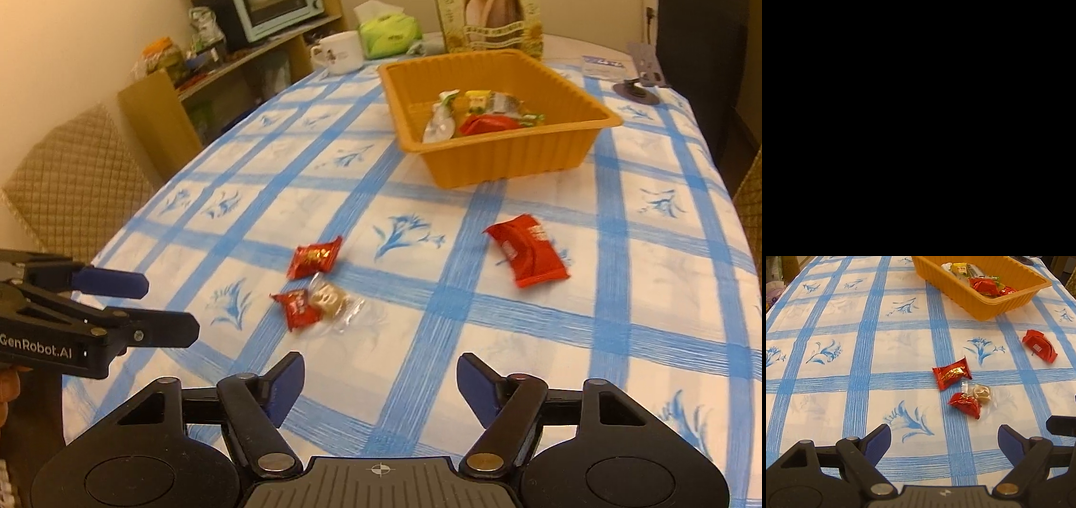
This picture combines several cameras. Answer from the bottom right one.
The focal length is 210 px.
Input: From the camera's point of view, how much farther is the spot at (1030, 275) than the smaller red candy at (965, 403)? A rough figure will do.
Output: The gap is 14 cm.
Input: What's the range from the camera to the spot at (1014, 409)? A rough figure will do.
Output: The camera is 26 cm from the spot at (1014, 409).
Input: farther from camera: the spot at (872, 456) or the spot at (926, 385)?
Output: The spot at (926, 385) is the more distant one.
